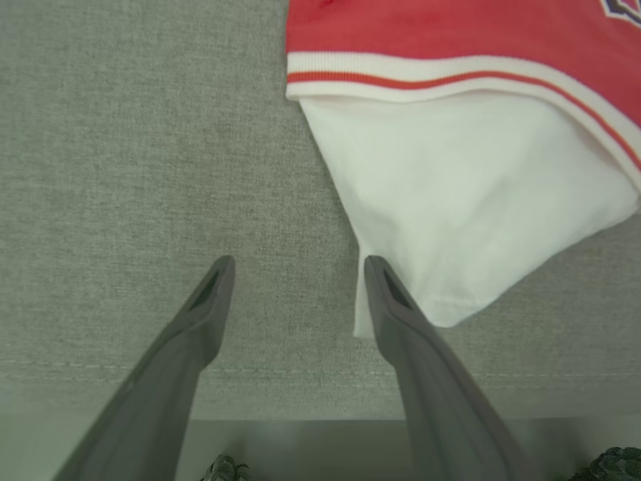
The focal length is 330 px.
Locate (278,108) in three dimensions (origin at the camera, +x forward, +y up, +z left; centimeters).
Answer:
(11.5, 4.7, 1.5)

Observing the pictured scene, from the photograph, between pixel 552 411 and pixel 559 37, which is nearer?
pixel 559 37

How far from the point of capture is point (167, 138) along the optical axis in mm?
110

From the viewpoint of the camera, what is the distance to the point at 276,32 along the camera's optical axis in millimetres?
115

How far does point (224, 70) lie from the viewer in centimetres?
11.2

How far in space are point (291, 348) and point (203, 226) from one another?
5.6 cm

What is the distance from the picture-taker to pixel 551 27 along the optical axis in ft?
0.410

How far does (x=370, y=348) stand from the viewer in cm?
12.9

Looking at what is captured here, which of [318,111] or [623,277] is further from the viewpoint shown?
[623,277]

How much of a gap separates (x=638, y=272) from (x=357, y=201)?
130 mm

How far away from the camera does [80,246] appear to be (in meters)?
0.107

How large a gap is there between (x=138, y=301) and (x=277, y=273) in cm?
5.1

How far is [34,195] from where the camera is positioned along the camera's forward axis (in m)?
0.103

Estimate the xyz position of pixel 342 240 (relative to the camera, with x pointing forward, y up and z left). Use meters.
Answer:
(0.122, 0.000, -0.008)

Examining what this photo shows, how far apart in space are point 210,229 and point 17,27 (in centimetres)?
10.3

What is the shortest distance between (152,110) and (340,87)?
0.217ft

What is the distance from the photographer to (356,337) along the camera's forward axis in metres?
0.127

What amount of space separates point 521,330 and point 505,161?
0.071 metres

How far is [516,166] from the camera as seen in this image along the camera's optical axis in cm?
11.5

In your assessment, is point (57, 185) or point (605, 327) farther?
point (605, 327)

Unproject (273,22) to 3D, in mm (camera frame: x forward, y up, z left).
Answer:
(115, 79, 17)
